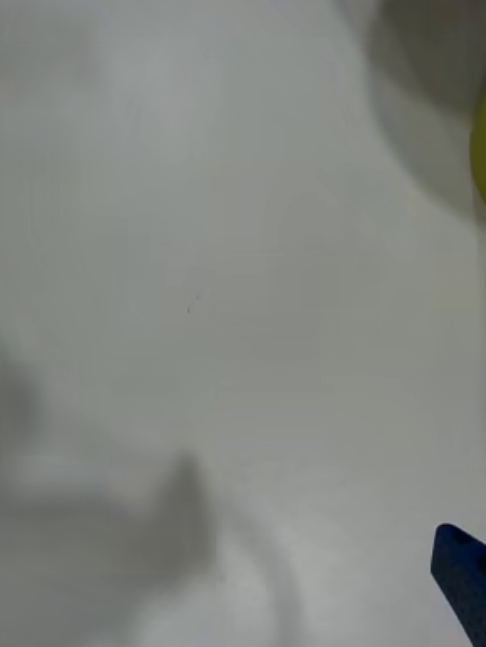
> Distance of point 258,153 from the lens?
16.0 inches.
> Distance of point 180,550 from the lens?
13.3 inches.
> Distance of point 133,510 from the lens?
13.4 inches.
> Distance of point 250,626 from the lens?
13.1 inches.
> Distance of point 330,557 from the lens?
13.7 inches.
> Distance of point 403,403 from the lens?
14.8 inches.
